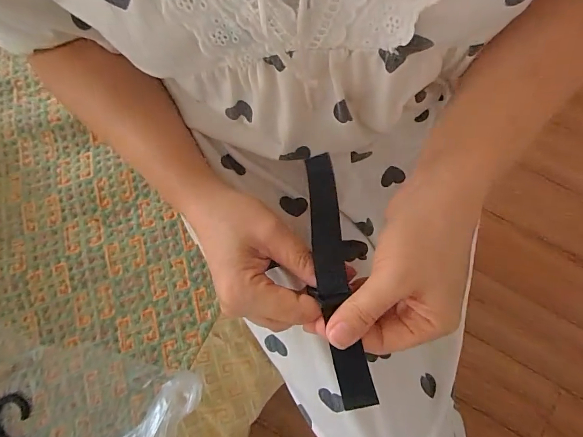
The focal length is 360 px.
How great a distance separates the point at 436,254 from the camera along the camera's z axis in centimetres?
18.9

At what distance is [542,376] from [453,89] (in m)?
1.027

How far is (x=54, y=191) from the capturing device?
0.452 metres

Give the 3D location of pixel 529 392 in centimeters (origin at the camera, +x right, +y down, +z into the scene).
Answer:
(63.5, 46.4, 96.5)

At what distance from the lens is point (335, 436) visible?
0.311 metres

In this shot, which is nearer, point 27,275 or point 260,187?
point 260,187

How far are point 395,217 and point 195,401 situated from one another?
0.274 m

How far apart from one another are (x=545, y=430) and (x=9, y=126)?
1286 millimetres

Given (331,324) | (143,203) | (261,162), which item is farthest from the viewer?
(143,203)

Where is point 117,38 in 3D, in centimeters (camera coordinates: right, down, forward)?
(-9.9, -10.2, 20.6)

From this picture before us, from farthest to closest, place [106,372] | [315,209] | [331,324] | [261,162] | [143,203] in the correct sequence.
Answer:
[143,203]
[106,372]
[261,162]
[315,209]
[331,324]

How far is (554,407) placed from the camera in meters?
0.924

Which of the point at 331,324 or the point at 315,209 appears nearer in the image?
the point at 331,324

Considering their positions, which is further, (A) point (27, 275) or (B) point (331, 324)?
(A) point (27, 275)

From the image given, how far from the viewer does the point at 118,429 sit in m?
0.399

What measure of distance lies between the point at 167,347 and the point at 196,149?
0.798 feet

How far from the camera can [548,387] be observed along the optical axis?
942 millimetres

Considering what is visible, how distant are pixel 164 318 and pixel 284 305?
250mm

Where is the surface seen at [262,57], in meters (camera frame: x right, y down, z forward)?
(-0.017, -0.096, 0.216)

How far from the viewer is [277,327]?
0.274 m

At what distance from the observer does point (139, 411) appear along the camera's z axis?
40.0 centimetres

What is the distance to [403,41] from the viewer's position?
0.194 meters

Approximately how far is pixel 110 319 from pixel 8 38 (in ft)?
0.963
